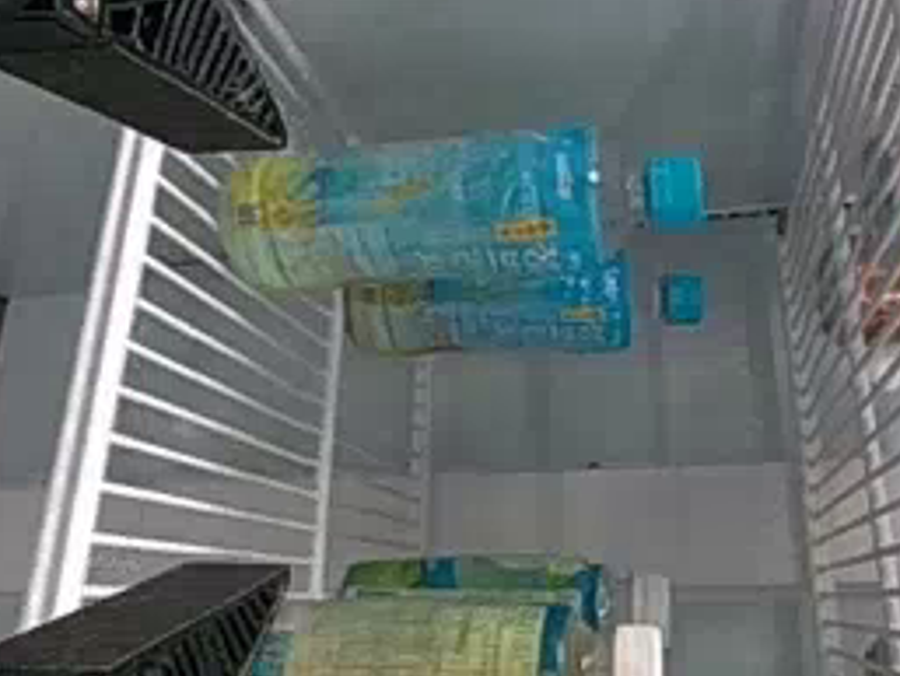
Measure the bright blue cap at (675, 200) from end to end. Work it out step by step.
True span ≈ 2.9 cm
Endpoints: (675, 159), (675, 229)
Span in the image = 229 - 159 = 70 px
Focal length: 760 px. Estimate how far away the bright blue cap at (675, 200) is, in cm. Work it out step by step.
Distance from the camera = focal length * true span / span in the image = 760 * 2.9 / 70 = 31.5 cm
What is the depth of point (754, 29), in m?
0.400
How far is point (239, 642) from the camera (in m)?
0.159
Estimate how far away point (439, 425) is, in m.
0.598
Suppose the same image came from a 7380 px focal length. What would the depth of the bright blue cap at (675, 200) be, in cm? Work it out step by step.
Distance from the camera = focal length * true span / span in the image = 7380 * 2.9 / 70 = 305.7 cm
